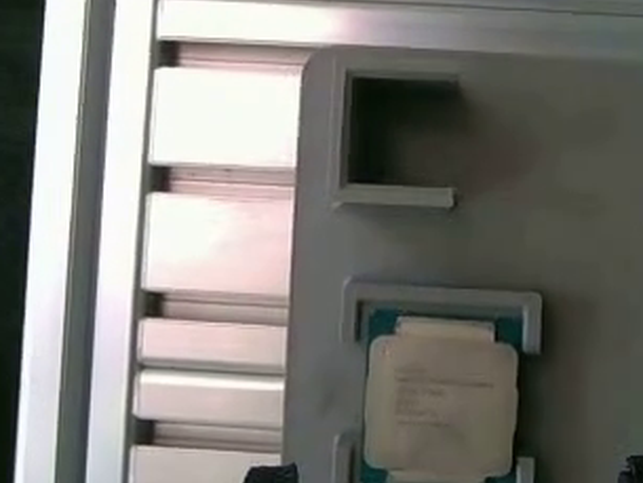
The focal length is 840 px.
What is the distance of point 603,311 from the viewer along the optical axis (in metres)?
0.250

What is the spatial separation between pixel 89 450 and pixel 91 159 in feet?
0.302

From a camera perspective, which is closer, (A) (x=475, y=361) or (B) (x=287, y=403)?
(A) (x=475, y=361)

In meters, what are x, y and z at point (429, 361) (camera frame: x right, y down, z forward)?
(0.031, 0.034, 0.242)

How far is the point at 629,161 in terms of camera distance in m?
0.246

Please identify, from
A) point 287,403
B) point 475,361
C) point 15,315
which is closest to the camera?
point 475,361

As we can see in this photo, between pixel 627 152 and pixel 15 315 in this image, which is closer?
pixel 627 152

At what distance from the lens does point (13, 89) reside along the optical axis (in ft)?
3.821

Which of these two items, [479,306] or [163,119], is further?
[163,119]

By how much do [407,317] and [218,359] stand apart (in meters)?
0.065

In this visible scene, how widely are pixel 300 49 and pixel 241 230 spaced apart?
0.060 metres

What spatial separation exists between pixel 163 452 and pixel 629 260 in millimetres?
157

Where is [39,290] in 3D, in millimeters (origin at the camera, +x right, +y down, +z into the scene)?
(-89, 15, 278)

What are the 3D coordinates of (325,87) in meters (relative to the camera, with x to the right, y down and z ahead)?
(0.001, -0.047, 0.256)

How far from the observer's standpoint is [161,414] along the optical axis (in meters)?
0.276

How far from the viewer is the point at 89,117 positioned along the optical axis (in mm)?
274

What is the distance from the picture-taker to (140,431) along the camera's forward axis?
27.9cm

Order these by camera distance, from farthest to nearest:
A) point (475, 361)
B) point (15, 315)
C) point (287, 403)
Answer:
1. point (15, 315)
2. point (287, 403)
3. point (475, 361)

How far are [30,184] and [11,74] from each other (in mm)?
152

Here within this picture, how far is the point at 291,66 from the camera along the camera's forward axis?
0.873 ft

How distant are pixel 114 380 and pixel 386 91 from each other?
12.5 centimetres

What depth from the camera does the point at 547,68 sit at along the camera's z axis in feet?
0.814

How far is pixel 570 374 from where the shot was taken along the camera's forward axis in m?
0.252
